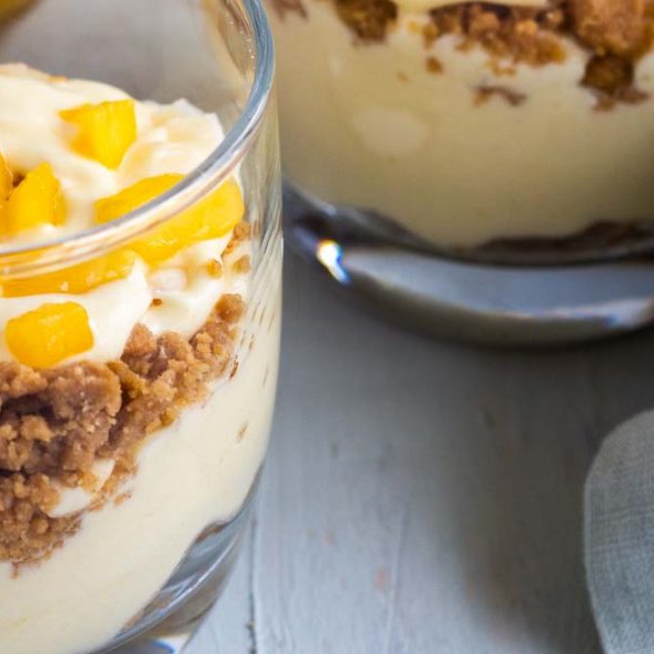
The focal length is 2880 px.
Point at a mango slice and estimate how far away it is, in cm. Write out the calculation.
Position in the image: (180, 224)
Edge pixels: (95, 215), (243, 213)
Apparent span = √((243 − 95)² + (215 − 213)²) = 148 px
Real span ≈ 1.8 cm
Depth = focal length × real span ÷ apparent span = 2880 × 1.8 ÷ 148 = 35.0 cm
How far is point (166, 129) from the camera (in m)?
0.385
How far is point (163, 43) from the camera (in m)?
0.413
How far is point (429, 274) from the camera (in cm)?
44.3
